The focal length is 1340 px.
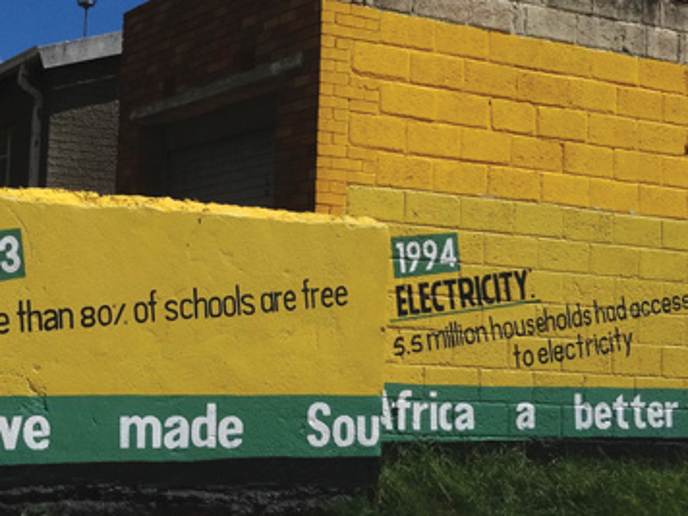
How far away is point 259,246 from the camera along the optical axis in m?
7.56

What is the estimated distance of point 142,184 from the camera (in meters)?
10.4

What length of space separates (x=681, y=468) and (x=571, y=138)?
2.32 meters

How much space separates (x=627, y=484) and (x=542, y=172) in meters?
2.05

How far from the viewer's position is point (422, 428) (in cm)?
846

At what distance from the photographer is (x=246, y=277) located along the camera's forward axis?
750 centimetres

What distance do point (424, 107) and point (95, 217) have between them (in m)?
2.64

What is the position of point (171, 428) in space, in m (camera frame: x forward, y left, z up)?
(7.22, 0.94, -0.92)

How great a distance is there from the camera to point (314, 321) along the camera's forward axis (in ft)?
25.3

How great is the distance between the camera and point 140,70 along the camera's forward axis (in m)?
10.5

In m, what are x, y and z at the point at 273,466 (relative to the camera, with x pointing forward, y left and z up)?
(7.55, 0.40, -1.16)

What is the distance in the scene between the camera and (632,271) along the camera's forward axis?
31.3ft

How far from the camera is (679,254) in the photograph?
9769mm

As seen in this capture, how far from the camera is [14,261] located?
6.68m

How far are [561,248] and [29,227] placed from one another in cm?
389

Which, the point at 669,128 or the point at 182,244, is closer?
the point at 182,244

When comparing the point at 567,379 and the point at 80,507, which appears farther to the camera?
the point at 567,379

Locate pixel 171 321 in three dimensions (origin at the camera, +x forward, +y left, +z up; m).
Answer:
(7.24, 0.94, -0.35)

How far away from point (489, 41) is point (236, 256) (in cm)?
267

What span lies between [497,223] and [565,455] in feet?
5.18

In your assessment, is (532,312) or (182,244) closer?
(182,244)
